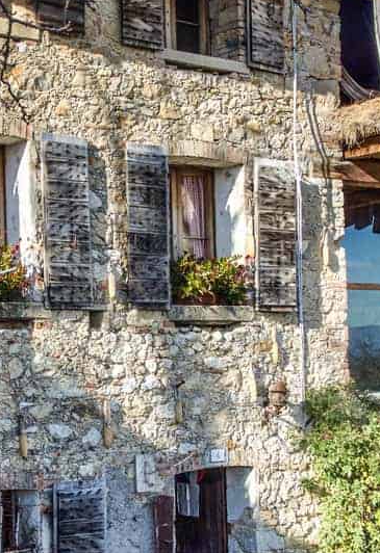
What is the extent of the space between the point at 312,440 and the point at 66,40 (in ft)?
14.5

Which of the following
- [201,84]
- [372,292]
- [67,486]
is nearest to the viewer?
[67,486]

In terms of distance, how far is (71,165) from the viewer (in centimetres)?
798

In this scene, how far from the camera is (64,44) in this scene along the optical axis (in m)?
8.18

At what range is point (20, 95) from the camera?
7771mm

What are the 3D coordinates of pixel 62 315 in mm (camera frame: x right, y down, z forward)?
(-1065, 327, 7898)

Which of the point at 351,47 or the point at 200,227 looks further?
the point at 351,47

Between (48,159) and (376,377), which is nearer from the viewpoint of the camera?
(48,159)

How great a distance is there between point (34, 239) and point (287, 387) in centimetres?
304

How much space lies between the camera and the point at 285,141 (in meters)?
9.64

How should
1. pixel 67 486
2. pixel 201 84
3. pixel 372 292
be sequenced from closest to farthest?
pixel 67 486
pixel 201 84
pixel 372 292

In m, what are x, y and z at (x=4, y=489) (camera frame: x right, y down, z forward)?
(-1.49, 1.71, 7.45)

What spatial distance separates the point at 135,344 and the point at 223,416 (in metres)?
1.20

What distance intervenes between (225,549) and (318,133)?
4.29m

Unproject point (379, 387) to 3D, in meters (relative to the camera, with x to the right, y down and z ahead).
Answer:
(2.03, 1.20, 10.38)

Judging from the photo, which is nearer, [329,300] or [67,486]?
[67,486]

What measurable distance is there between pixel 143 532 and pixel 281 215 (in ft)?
10.9

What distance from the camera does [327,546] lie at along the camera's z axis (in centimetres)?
916

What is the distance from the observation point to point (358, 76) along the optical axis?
464 inches

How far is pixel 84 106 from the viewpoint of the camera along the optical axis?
8254 mm

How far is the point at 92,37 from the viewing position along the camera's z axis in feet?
27.5

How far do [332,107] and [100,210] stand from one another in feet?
10.1

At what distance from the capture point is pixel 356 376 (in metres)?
10.1
